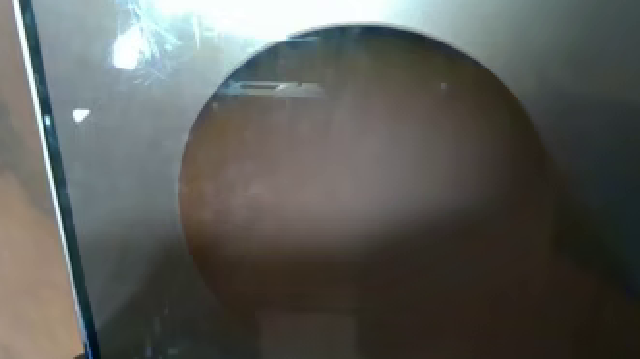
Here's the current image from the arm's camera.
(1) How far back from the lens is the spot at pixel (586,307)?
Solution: about 78 millimetres
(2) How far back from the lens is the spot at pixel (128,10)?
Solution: about 72 millimetres
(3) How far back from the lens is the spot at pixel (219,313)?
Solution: about 86 millimetres
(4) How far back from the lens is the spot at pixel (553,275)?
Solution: about 78 millimetres
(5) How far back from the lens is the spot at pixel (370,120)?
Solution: about 74 millimetres
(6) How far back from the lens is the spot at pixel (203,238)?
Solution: about 82 millimetres
